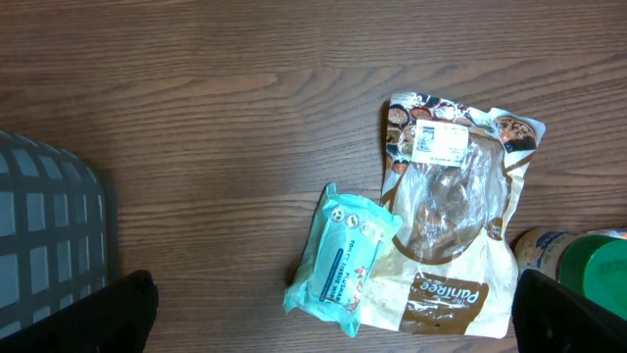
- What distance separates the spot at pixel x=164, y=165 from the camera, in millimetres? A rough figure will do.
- 314 millimetres.
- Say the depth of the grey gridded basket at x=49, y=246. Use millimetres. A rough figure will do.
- 200 millimetres.
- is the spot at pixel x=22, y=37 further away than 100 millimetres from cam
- Yes.
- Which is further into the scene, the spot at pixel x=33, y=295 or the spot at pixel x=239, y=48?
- The spot at pixel x=239, y=48.
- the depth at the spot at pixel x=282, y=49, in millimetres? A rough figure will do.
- 324 millimetres.
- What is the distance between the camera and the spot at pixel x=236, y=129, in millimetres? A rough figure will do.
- 318 millimetres.
